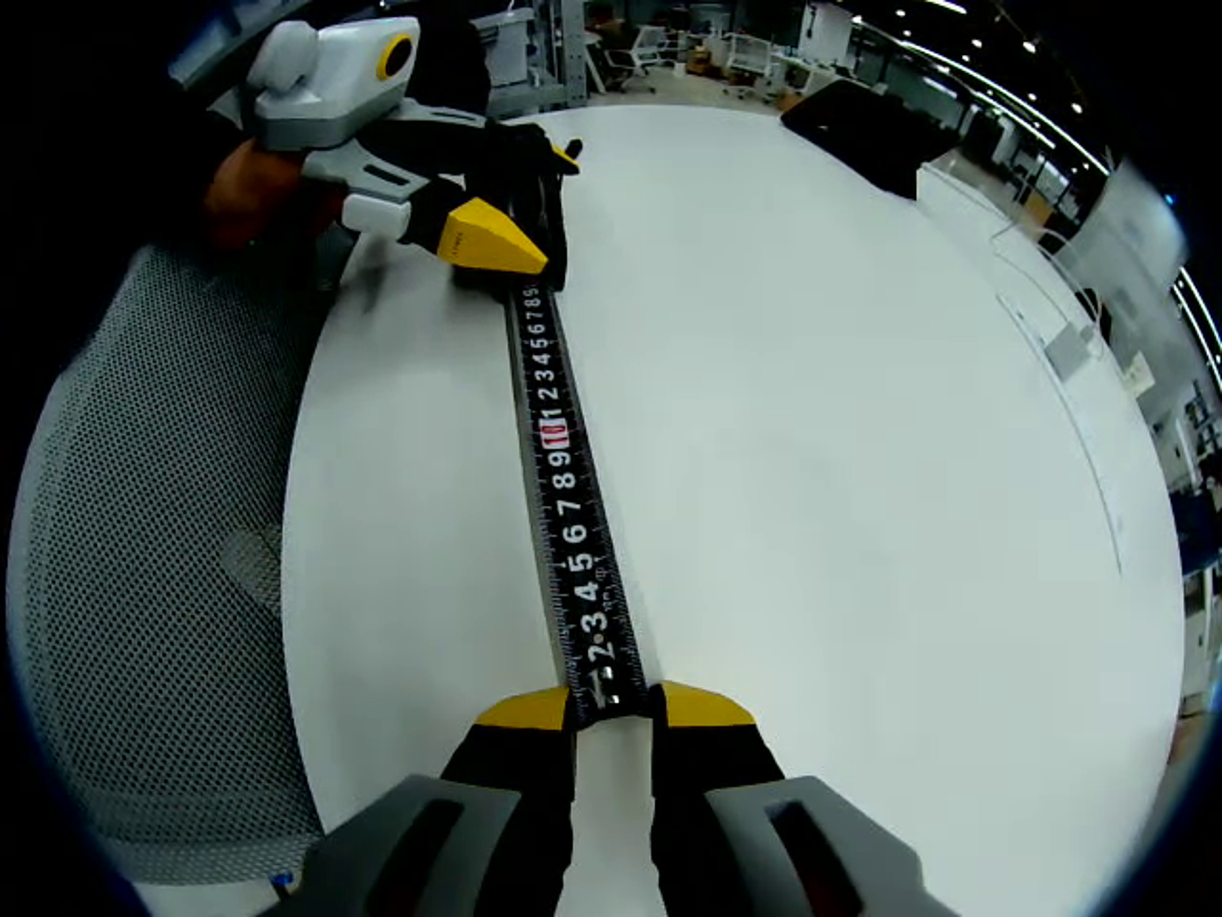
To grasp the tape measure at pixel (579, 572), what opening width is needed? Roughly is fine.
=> It's about 23 mm across.
